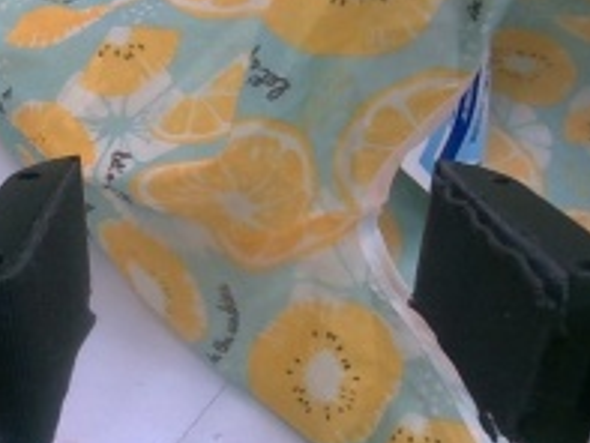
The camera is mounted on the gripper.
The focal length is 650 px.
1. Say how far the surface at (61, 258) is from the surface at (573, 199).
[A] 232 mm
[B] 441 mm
A
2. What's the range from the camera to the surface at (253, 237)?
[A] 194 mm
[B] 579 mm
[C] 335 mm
A
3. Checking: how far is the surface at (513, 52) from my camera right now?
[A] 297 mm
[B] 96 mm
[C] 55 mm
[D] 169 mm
A
